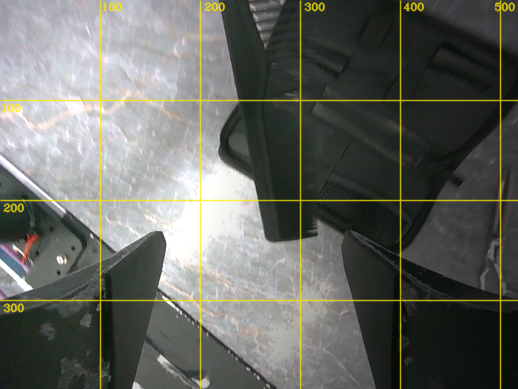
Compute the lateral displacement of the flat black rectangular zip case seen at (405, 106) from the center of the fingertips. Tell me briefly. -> Something like 5.6 in to the right.
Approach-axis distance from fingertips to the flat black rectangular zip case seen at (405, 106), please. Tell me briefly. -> 6.9 in forward.
